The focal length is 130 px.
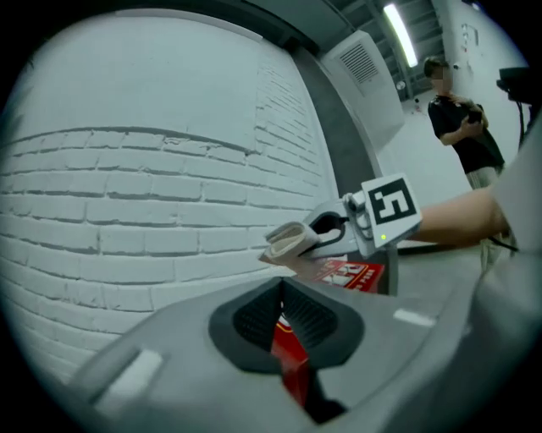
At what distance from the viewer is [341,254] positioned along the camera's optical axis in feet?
0.569

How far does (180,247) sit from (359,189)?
0.725m

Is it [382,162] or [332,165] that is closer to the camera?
[332,165]

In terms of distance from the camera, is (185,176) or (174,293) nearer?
(174,293)

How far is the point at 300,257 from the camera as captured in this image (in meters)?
0.197

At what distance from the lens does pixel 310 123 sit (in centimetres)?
73.4

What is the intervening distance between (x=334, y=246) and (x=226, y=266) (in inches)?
10.59

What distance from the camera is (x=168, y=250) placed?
0.237 m

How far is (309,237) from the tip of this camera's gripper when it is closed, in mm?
74

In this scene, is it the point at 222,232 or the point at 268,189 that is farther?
the point at 268,189

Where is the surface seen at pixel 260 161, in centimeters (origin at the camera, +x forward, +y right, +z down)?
(43.5, -5.2, -19.1)

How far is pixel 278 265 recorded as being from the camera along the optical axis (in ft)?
1.316

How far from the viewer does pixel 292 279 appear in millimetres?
100

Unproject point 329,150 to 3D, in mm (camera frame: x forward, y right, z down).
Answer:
(688, 325, -383)

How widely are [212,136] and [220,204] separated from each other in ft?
0.731

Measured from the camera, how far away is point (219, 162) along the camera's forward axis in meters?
0.346

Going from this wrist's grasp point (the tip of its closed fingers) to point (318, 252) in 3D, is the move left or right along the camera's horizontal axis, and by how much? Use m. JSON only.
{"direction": "right", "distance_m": 0.061}

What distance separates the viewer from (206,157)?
0.324m

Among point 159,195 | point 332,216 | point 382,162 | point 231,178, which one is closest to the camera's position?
point 332,216

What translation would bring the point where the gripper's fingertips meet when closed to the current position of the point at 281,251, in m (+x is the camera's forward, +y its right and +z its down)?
(0.065, 0.001, -0.001)

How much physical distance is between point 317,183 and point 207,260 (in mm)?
579

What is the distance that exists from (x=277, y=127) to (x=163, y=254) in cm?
63.7

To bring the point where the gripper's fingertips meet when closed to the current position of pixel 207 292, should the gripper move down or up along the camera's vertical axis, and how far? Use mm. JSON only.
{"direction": "down", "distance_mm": 142}

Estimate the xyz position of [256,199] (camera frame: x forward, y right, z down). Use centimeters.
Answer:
(39.9, -5.9, -4.8)

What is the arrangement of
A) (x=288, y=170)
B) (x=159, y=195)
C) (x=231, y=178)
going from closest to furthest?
(x=159, y=195) < (x=231, y=178) < (x=288, y=170)

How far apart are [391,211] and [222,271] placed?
0.362 metres

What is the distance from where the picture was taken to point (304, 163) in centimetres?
58.8
